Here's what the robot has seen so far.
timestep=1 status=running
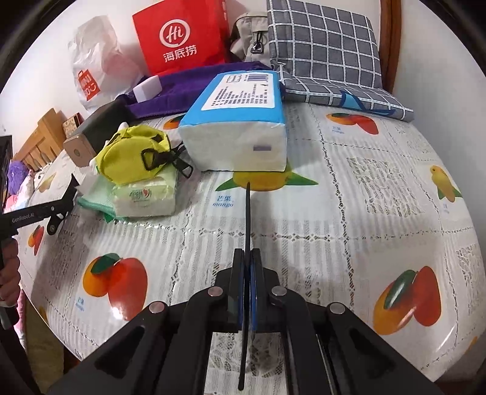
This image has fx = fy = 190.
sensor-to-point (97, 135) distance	8.6 in.
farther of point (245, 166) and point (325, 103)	Point (325, 103).
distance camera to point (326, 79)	12.2 in.
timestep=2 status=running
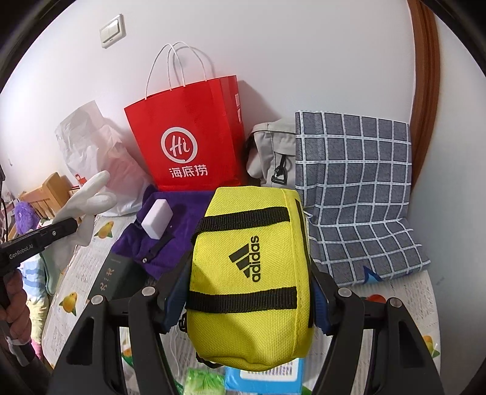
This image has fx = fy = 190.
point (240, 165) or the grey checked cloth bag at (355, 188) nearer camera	The grey checked cloth bag at (355, 188).
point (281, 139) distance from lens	13.2 in.
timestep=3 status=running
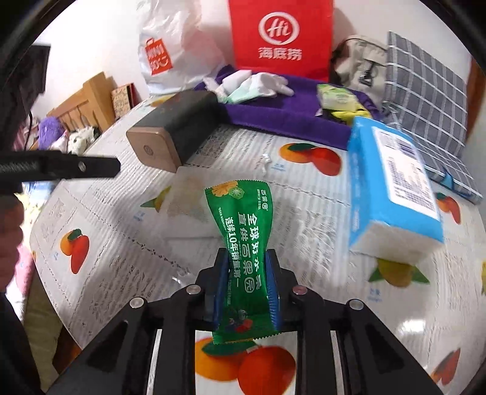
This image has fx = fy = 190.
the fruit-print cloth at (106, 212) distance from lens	7.6 in.
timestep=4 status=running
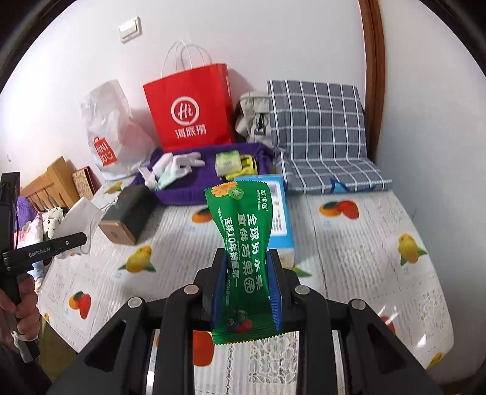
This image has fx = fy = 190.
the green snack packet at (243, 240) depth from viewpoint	4.7 in.
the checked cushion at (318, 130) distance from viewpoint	16.5 in.
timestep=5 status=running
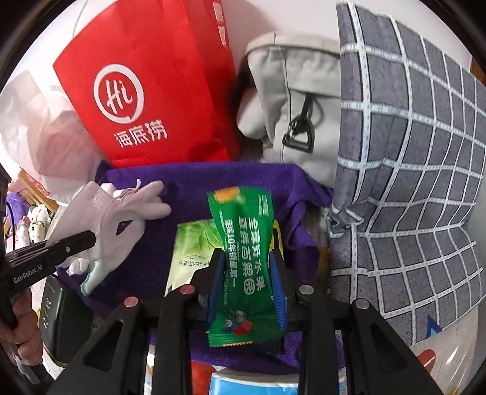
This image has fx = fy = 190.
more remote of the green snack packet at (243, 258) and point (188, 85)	Point (188, 85).
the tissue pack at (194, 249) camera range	5.4 in.
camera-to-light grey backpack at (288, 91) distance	6.2 in.
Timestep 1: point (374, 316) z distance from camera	3.5 in.
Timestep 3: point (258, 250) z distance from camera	4.6 in.
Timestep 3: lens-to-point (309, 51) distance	11.1 in.
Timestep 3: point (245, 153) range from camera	9.2 in.
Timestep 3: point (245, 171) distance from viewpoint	8.5 in.
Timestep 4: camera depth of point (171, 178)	16.1 in.
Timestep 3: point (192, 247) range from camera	6.4 in.
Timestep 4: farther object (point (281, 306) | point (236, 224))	Point (236, 224).
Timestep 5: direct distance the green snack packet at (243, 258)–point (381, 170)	4.9 in.
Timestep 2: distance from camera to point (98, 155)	12.3 in.
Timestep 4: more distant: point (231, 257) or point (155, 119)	Point (155, 119).
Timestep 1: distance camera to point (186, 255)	5.2 in.
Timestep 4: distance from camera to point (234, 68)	18.3 in.
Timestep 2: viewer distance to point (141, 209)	16.1 in.
